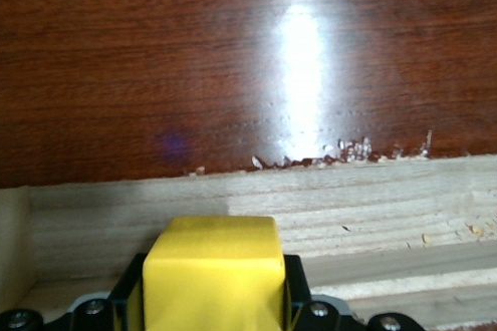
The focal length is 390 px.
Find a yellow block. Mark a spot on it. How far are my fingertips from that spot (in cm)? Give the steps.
Where the fingertips would meet: at (219, 276), depth ≈ 16.4 cm
Yellow block: at (215, 269), depth ≈ 13.4 cm
Ahead = object depth - fingertip depth = 13.4 - 16.4 = -3.0 cm
Right of the fingertips ≈ 0.0 cm
Down from the fingertips ≈ -1.3 cm
Distance = √(ahead² + right² + down²) = √((-3.0)² + 0.0² + (-1.3)²) = 3.3 cm
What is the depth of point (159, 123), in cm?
13.7
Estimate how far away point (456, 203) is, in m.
0.251
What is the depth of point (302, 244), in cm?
23.8
